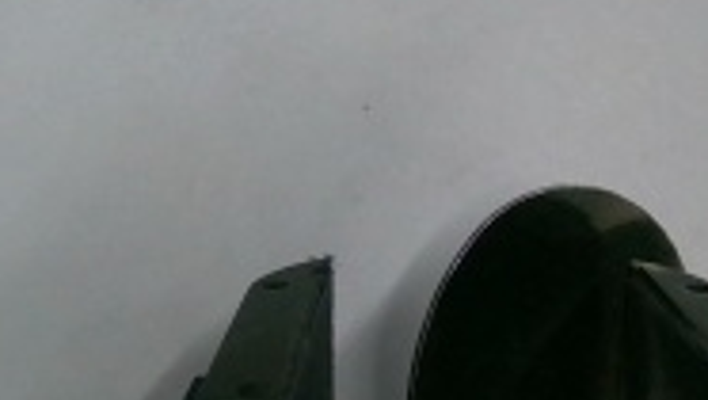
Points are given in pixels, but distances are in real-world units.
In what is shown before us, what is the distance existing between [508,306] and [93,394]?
55 millimetres

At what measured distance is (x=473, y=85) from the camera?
136 millimetres

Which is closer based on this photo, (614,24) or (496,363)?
(496,363)

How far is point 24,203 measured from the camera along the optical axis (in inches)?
4.81

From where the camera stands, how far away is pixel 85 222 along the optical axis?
12.1 cm

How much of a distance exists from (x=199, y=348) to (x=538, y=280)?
0.047 meters

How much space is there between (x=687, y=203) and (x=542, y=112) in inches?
1.07

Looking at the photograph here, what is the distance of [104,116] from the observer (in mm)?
130

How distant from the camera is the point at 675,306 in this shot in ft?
0.262

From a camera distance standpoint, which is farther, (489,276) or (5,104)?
(5,104)

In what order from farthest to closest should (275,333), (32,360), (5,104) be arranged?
1. (5,104)
2. (32,360)
3. (275,333)

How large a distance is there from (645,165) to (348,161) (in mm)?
47

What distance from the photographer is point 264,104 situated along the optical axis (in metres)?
0.133

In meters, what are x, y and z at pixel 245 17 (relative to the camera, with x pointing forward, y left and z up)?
(0.141, 0.018, 0.030)

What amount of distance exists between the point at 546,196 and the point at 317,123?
0.042m

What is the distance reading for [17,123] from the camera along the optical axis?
129 mm

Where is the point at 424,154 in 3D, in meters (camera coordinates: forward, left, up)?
(0.129, -0.011, 0.007)

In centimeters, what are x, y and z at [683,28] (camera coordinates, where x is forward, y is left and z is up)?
(14.5, -5.8, 3.0)

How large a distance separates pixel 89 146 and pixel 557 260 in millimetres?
72

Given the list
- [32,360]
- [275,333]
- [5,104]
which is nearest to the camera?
[275,333]

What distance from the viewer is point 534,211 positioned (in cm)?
9.9

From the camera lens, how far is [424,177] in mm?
127
